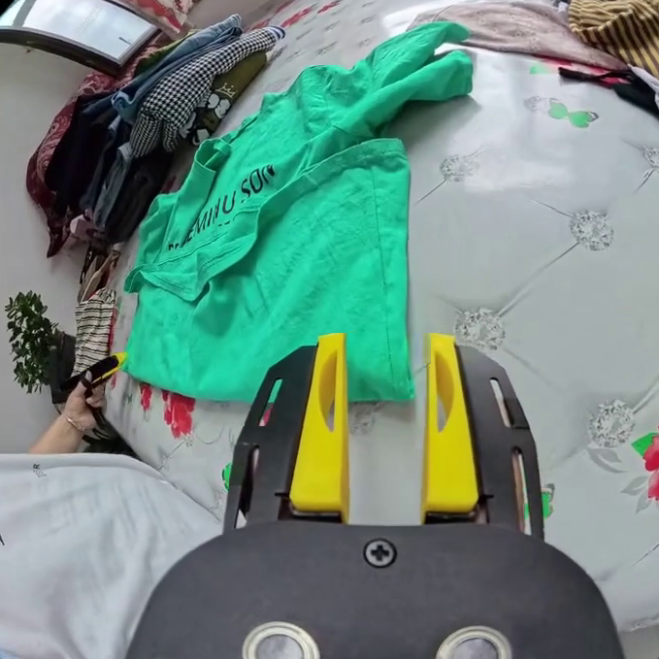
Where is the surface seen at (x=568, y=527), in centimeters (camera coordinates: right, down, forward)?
(15.5, 13.4, 10.5)

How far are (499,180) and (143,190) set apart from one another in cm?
89.8

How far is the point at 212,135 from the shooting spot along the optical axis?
0.535m

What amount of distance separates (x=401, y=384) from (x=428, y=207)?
0.145 metres

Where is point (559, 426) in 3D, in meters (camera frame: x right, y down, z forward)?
(0.145, 0.062, 0.126)

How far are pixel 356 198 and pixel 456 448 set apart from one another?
0.229 metres

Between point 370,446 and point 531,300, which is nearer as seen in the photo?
point 531,300

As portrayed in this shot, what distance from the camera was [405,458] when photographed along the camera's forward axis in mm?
182

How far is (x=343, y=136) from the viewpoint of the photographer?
0.248 meters

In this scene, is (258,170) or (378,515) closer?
(378,515)

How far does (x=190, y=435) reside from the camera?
0.345 meters

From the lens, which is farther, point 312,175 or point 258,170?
point 258,170

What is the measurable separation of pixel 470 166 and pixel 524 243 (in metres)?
0.084

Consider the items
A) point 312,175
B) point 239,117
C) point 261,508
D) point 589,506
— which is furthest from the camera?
point 239,117

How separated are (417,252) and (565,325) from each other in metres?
0.122

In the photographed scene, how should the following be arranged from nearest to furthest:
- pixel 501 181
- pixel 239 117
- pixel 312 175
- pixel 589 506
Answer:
pixel 589 506
pixel 501 181
pixel 312 175
pixel 239 117

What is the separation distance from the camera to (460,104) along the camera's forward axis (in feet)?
0.647

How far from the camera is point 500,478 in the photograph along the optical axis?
54mm

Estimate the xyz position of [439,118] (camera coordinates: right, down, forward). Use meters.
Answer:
(0.100, -0.210, 0.208)

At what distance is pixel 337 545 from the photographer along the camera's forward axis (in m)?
0.044

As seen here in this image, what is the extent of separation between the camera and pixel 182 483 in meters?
0.350

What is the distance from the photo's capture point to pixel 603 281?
121 millimetres

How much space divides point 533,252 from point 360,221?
0.143 metres
